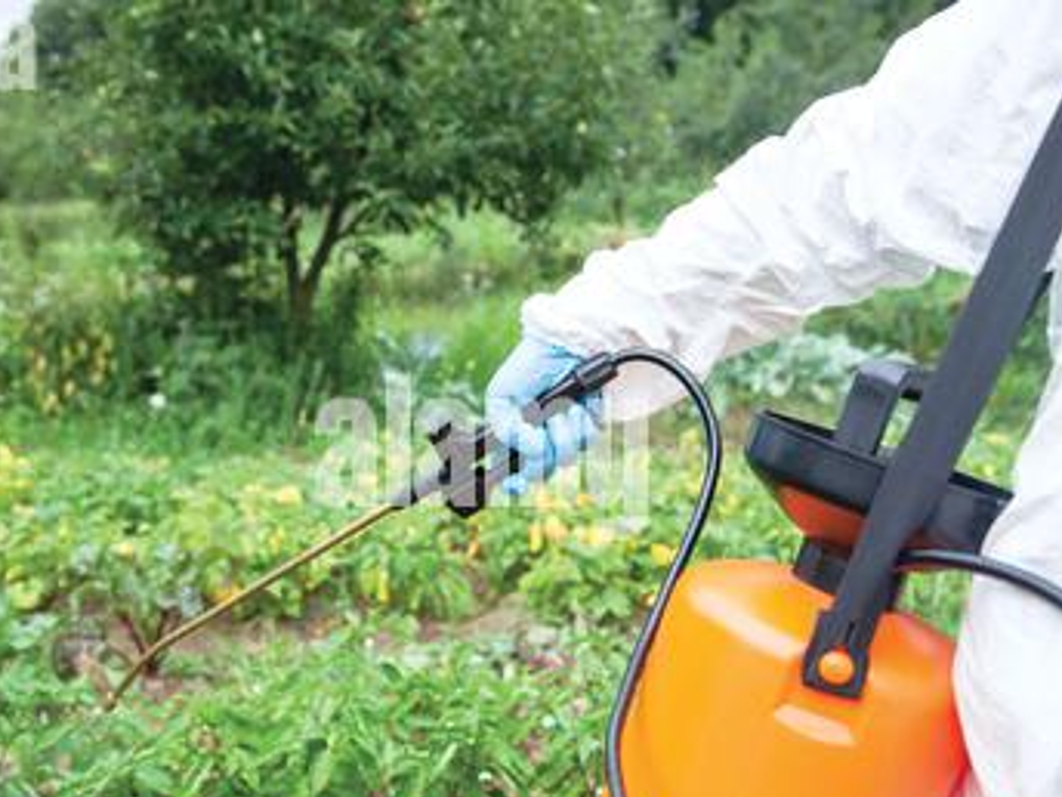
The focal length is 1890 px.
### Which one is more in the foreground, the blue rubber glove or the orange sprayer tank? Reply in plain English.
Should be the orange sprayer tank.

### What distance is the black hose at (656,622) from the camera at? Reply in plain English.
It's about 1.31 m away.

### Across, is the blue rubber glove bigger than 0.05 m?
Yes.

### What's the camera's distance to the spray wand? Reply in plain English.
1.44 m from the camera.

### How far is the blue rubber glove at (557,430) to the black hose at (656,622)? Reply in plain English.
approx 0.20 m

### Work out how far the spray wand at (446,480) is from the orange sprayer tank at (773,764). Reply in plain English.
Roughly 0.37 m in a straight line.

